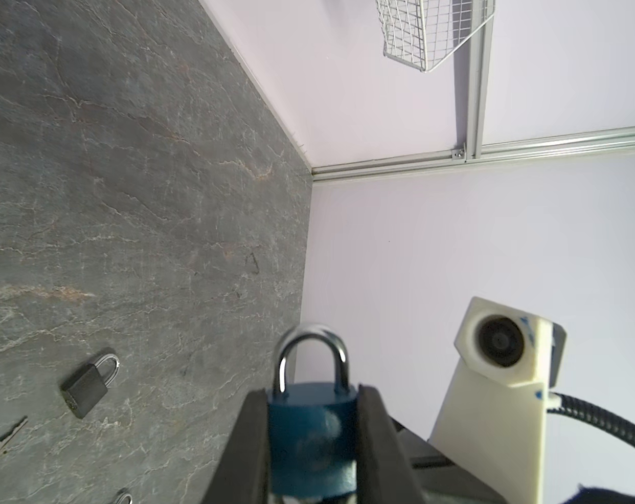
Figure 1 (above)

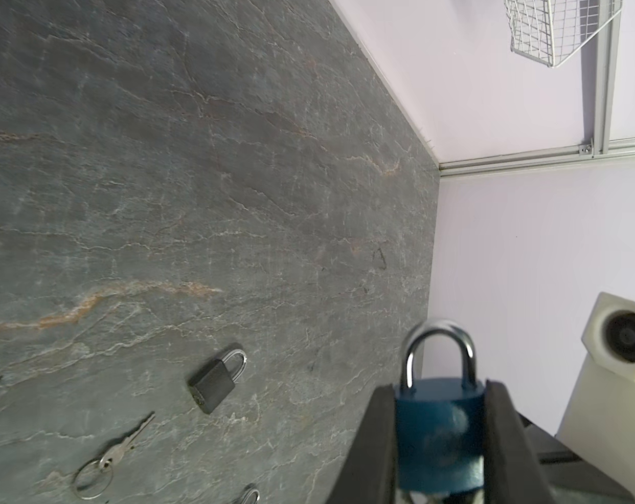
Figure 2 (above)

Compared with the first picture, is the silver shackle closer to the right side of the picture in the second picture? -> yes
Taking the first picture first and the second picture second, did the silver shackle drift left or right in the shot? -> right
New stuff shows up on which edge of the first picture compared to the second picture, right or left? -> right
